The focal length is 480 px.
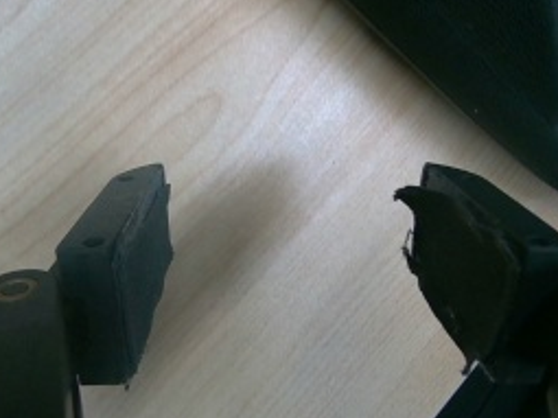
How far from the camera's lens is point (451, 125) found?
15.3 centimetres

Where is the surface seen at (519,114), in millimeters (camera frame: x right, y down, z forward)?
(65, -26, 131)

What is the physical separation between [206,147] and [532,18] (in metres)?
0.087

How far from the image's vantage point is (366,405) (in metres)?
0.154

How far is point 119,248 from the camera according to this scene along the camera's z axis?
0.074 meters

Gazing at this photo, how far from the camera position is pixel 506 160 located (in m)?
0.162

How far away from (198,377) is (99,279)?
0.242 ft

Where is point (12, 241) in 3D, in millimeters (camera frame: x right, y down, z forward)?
(-67, 8, 116)

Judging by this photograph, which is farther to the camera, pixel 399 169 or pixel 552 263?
pixel 399 169

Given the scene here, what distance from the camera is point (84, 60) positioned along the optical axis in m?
0.116

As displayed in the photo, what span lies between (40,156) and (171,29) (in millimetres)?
46

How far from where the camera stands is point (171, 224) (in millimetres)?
128

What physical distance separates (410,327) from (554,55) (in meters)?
0.089

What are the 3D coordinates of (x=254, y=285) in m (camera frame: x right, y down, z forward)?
(-0.007, 0.022, 0.137)

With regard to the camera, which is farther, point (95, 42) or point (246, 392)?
point (246, 392)

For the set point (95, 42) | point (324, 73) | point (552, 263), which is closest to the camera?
point (552, 263)

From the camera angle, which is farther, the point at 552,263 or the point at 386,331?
the point at 386,331

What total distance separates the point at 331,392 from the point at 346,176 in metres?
0.068

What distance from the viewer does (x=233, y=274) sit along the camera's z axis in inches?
5.32

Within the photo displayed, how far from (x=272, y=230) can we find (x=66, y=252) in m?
0.073

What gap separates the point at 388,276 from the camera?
151 millimetres

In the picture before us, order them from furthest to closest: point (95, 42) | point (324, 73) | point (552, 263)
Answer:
point (324, 73) → point (95, 42) → point (552, 263)

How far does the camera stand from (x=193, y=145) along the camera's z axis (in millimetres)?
127
